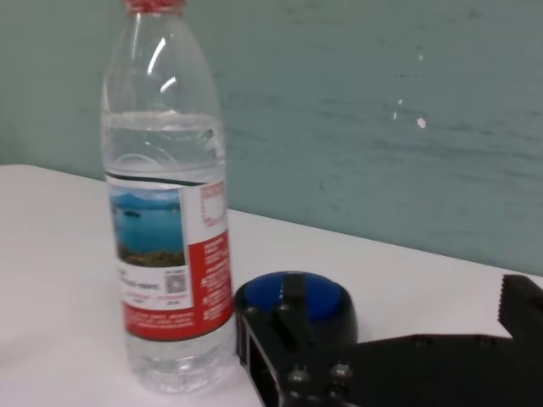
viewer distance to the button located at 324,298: 32.1 centimeters
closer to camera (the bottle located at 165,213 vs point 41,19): The bottle located at 165,213
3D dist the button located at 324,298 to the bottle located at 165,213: 12.1 centimeters
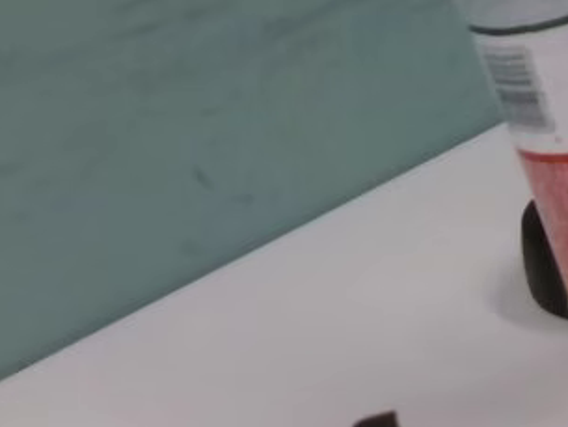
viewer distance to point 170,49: 54.6 centimeters
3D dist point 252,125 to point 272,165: 2.3 centimeters
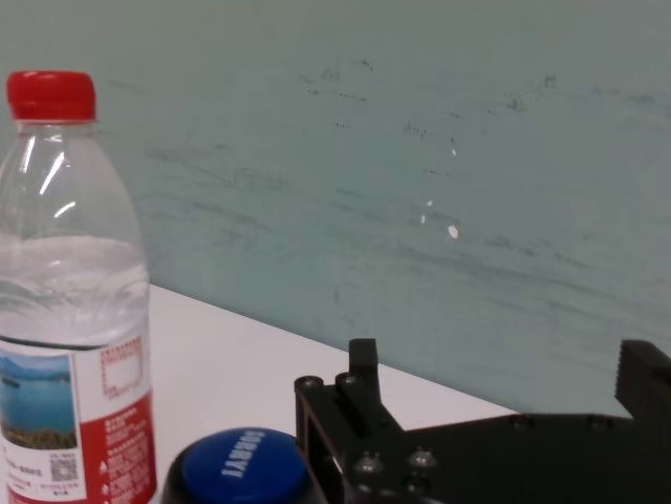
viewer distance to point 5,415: 25.7 centimeters
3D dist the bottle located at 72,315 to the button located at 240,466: 12.0 centimeters
